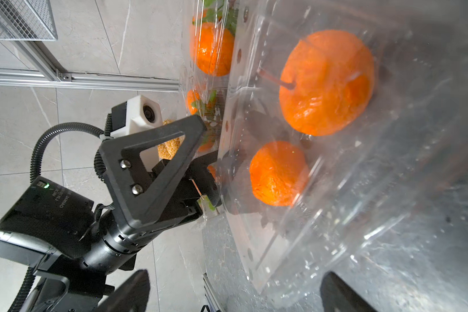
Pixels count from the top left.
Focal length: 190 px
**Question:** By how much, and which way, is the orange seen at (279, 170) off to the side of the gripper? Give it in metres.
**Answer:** Probably 0.035 m right.

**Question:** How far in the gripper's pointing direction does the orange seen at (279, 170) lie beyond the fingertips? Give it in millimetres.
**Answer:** I'd say 86 mm.

